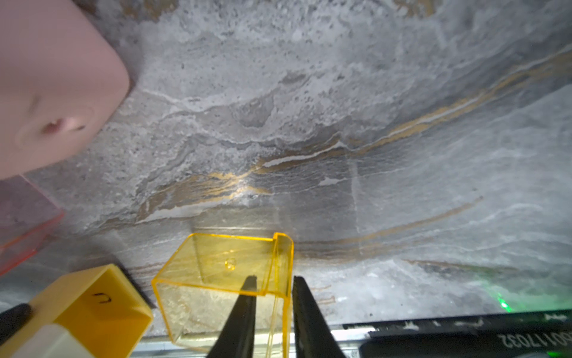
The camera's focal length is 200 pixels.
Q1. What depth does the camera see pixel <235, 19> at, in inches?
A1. 2.9 inches

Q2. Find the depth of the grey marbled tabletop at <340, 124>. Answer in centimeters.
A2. 8.5 centimeters

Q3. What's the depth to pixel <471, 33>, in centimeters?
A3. 7.0 centimeters

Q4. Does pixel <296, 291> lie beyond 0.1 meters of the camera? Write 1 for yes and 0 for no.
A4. 0

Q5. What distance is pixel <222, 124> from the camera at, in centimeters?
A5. 8.9 centimeters

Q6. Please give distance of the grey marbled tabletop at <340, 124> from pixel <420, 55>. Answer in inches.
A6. 1.4 inches

